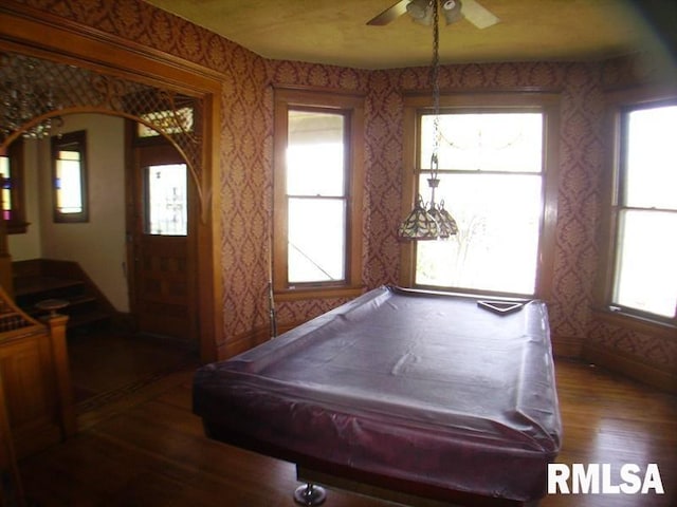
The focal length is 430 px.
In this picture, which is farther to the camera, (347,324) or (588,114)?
(588,114)

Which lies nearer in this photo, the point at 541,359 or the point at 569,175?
the point at 541,359

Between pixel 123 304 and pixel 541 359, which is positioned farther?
pixel 123 304

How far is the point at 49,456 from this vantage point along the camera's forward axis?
2477mm

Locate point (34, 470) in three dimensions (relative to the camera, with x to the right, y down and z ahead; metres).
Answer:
(-1.66, 1.19, 2.34)

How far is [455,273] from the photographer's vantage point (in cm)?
452

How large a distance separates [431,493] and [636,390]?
10.0 feet

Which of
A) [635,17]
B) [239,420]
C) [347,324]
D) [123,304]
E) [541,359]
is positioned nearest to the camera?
[239,420]

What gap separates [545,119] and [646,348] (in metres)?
2.25

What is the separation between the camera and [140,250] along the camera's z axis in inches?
188

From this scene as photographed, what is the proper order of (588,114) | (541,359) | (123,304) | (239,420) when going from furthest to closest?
1. (123,304)
2. (588,114)
3. (541,359)
4. (239,420)

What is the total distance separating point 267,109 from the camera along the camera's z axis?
4.25 metres

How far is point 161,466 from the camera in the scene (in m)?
2.40

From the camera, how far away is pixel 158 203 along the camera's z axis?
465cm

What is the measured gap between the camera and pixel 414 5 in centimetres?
220

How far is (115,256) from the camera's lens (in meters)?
5.02

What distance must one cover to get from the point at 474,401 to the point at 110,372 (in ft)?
11.1

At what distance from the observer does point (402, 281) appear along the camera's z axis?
4547 millimetres

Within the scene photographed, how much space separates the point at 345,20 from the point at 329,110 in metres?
1.30

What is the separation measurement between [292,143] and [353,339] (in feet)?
9.23

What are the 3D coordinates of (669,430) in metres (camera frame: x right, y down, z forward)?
(2.20, 1.18, 2.85)

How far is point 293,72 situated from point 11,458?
375 cm

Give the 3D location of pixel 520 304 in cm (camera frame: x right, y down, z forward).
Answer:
(126, 35, 295)
